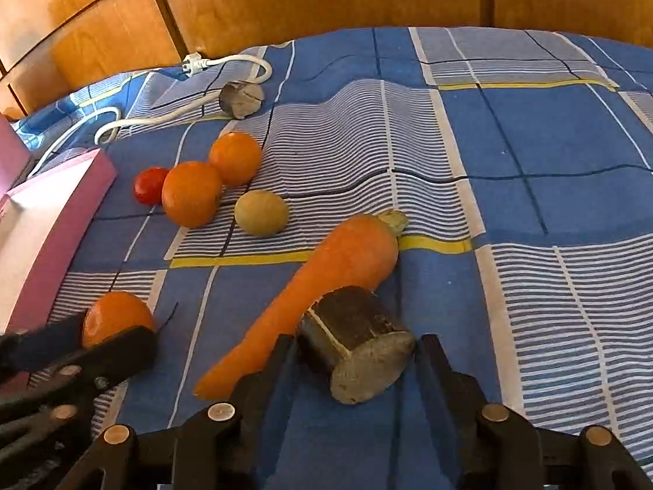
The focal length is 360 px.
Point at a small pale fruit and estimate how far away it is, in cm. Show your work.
Location: (262, 212)
Edge pixels: (261, 190), (261, 236)
Apparent span = 236 - 190 = 46 px
Real span: about 2.3 cm
Depth = focal length * real span / apparent span = 360 * 2.3 / 46 = 18.0 cm
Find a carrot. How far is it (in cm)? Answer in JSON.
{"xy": [359, 252], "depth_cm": 13.8}
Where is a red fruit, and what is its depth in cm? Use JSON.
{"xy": [148, 184], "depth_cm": 21.4}
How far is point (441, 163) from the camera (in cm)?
19.5
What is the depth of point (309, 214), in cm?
18.9
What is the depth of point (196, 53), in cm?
38.1
